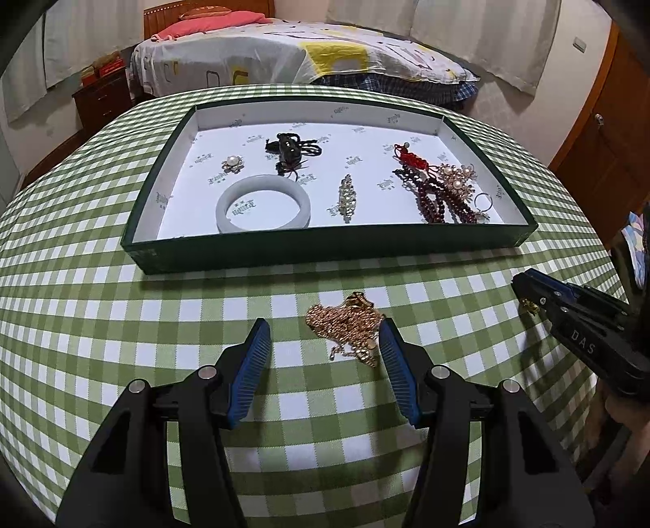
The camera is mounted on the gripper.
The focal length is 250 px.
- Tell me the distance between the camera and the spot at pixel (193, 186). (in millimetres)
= 188
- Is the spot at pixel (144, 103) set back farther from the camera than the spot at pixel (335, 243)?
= yep
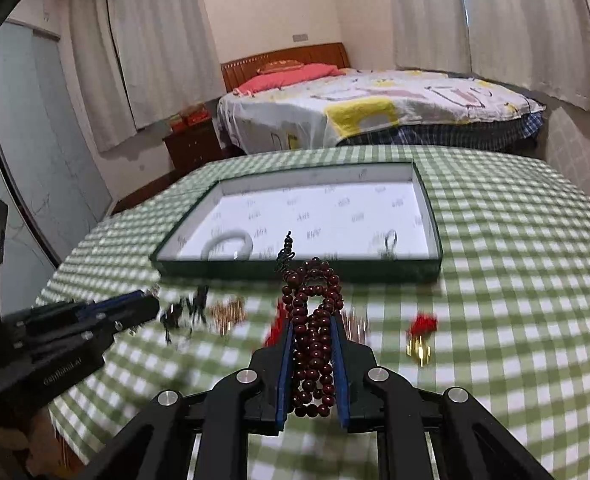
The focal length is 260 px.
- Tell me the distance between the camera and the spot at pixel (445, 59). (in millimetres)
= 1273
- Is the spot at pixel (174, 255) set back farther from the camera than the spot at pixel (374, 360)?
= yep
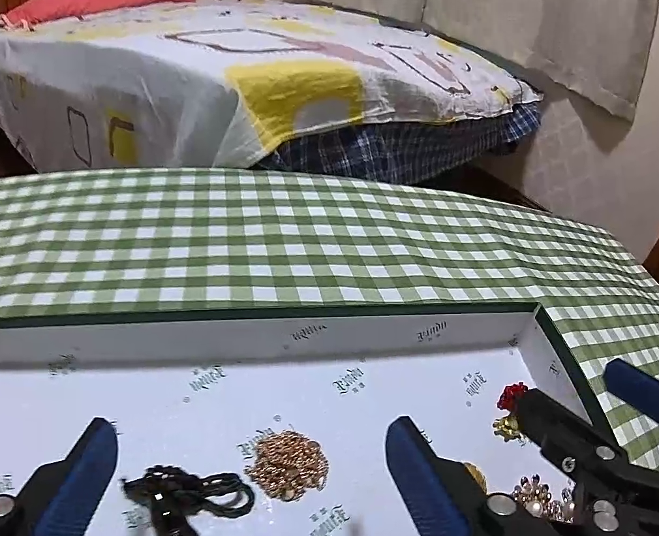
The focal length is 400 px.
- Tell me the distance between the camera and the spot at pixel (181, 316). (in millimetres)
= 173
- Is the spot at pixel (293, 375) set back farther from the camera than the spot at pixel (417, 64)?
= nope
